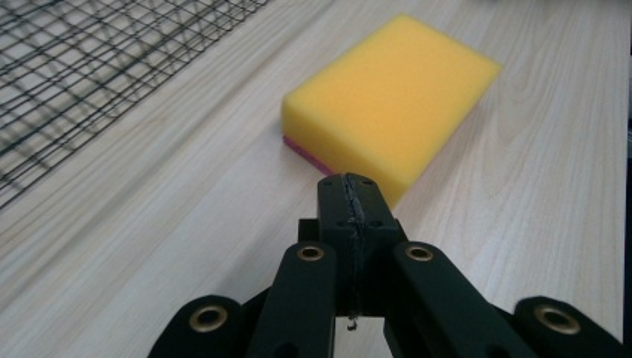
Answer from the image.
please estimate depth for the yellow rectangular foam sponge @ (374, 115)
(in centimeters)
approx. 14.9 cm

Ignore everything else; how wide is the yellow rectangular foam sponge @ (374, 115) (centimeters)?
approx. 6.8 cm

